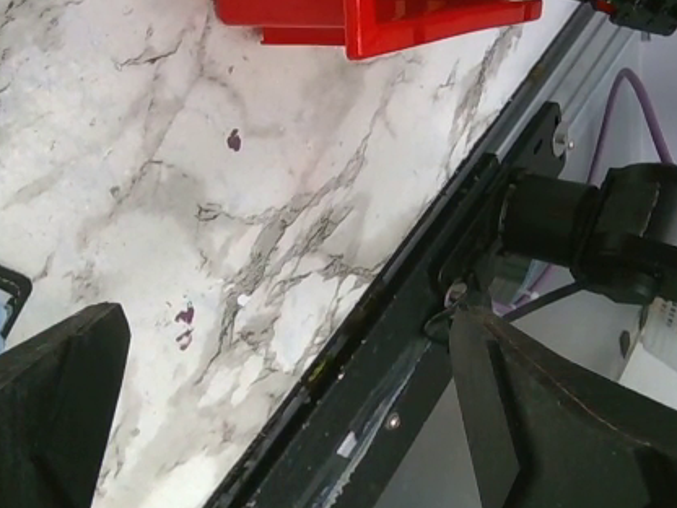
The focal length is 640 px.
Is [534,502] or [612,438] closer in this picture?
[612,438]

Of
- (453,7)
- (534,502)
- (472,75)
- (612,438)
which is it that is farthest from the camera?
(472,75)

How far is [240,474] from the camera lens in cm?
33.7

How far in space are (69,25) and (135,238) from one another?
82 millimetres

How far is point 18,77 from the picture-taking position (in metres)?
0.198

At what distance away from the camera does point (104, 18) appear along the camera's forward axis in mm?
216

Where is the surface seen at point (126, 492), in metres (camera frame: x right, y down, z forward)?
(-0.093, 0.104, 0.277)

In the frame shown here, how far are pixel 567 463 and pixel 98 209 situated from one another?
193 millimetres

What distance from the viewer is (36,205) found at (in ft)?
0.702

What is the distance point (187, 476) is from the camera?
30.5cm

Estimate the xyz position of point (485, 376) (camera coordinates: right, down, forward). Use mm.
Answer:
(29, 24, 128)

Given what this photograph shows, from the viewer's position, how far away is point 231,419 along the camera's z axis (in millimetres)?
319

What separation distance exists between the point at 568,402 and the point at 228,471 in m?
0.269

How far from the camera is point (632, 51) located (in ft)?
2.122

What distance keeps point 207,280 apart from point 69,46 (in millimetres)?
115

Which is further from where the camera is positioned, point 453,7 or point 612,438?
point 453,7

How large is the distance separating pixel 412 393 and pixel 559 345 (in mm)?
305

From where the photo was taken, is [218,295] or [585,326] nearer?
[218,295]

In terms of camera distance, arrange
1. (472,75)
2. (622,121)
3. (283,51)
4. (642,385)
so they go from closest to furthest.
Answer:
(283,51)
(472,75)
(622,121)
(642,385)

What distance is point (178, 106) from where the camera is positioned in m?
0.249

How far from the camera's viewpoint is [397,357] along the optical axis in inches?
17.03

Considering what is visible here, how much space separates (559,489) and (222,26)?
221mm

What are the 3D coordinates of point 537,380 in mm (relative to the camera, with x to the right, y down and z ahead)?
(31, 19, 100)
